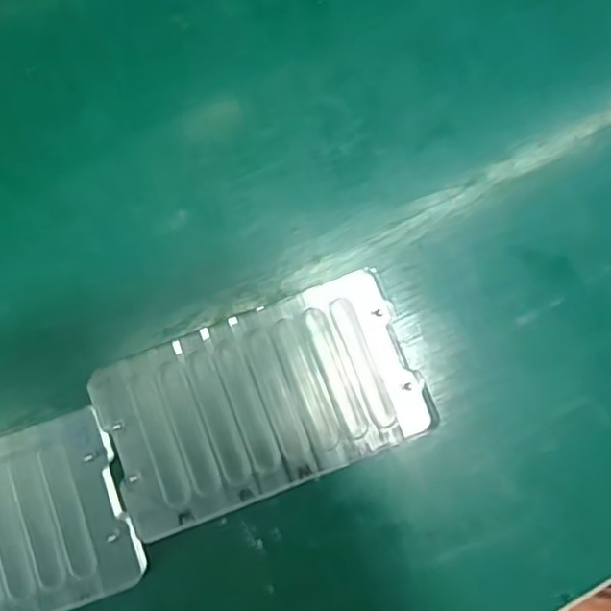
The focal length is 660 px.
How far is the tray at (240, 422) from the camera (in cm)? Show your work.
Edge pixels: (119, 490), (418, 371)
Real size ≈ 12.6 cm
Size in the image = √((418 - 119)² + (490 - 371)²) = 322 px
Depth = focal length × real size / size in the image = 660 × 12.6 / 322 = 25.8 cm
